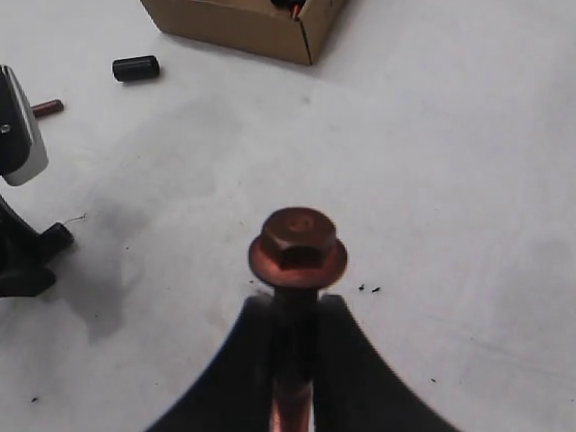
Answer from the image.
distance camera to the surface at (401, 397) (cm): 7.6
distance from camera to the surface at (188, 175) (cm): 36.8
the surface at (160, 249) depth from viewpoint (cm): 35.2
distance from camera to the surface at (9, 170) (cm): 26.1
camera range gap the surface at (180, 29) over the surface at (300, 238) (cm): 31.4
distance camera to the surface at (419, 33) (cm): 37.5
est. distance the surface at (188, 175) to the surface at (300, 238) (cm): 28.8
